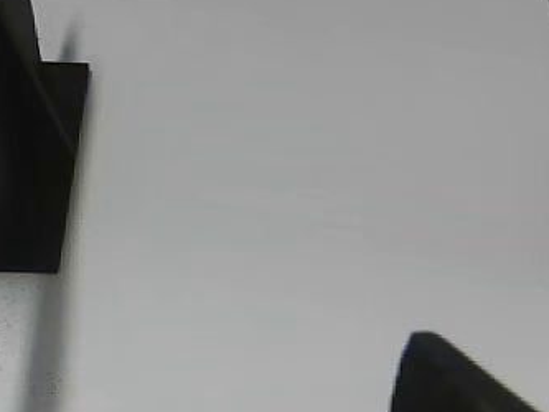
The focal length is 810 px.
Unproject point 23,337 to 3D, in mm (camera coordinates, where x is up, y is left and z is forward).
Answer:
(-63, 121, 381)

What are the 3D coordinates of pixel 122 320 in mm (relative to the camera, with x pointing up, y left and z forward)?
(-57, 75, 392)

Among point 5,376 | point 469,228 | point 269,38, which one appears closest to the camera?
point 5,376

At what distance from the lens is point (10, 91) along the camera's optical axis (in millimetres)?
402

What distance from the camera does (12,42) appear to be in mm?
387

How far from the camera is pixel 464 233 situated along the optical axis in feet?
1.463

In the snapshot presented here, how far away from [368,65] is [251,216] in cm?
14.6

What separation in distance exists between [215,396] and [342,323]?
7.5cm

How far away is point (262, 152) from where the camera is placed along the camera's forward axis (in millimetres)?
470

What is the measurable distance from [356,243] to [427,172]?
0.068 m

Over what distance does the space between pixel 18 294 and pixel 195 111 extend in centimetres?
15.8

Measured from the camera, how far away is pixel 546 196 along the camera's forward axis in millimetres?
468

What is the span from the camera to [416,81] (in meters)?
0.518

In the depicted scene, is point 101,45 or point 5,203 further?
point 101,45

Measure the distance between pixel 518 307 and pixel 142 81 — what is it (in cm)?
25.3

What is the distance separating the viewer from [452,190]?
464 mm

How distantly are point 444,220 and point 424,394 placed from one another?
1.149 feet

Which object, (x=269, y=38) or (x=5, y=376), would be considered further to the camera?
(x=269, y=38)

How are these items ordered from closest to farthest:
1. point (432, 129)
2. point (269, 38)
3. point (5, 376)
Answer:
point (5, 376) < point (432, 129) < point (269, 38)

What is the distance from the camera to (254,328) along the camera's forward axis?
396 mm

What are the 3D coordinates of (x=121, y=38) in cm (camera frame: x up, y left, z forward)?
(10.9, 10.0, 52.2)

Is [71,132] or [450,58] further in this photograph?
[450,58]

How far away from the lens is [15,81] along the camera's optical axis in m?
0.400
